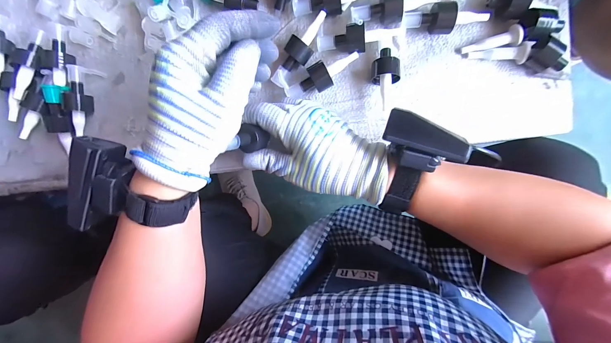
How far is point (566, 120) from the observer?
0.289 metres

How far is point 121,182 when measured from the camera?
0.660 ft

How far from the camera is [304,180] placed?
253mm

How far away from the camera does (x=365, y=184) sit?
24.0cm

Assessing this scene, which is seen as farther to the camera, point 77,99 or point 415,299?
point 77,99

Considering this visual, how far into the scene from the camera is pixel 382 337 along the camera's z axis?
7.11 inches

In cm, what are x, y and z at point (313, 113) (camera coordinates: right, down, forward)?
(0.8, -5.5, 24.5)

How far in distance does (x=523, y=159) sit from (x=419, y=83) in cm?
16.9

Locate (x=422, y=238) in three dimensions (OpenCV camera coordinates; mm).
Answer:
(167, 95, 364)

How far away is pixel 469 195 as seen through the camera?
223 millimetres

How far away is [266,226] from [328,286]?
1.298 feet

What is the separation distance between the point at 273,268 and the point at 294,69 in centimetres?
26.5

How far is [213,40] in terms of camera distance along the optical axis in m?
0.184

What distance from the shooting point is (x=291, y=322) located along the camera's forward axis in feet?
0.679

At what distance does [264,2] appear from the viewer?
30.2 cm

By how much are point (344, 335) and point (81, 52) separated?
1.410 ft

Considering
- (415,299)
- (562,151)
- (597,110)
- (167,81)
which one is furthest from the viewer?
(597,110)

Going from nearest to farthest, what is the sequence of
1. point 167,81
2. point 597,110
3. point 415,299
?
point 167,81 < point 415,299 < point 597,110

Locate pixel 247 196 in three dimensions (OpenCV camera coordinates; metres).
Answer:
(-0.149, 0.065, 0.666)

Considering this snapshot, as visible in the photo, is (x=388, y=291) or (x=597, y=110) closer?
(x=388, y=291)

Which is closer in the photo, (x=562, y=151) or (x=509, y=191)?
(x=509, y=191)

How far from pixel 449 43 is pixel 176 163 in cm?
31.3

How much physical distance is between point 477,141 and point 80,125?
48.5 cm
